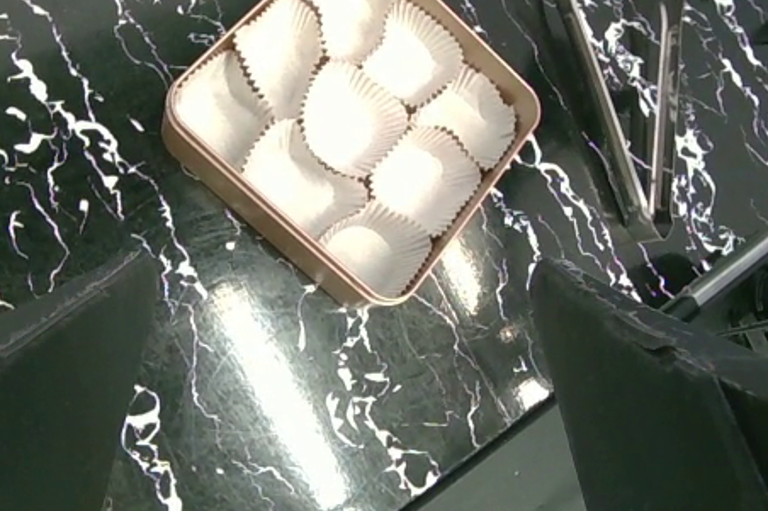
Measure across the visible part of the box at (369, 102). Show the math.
Actual size ≈ 19.7 cm
Opposite edges: (255, 228), (453, 11)
Size in the image = √((453 − 255)² + (228 − 11)²) = 294 px
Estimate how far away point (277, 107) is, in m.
0.418
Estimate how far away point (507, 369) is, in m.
0.459
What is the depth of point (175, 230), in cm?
40.7
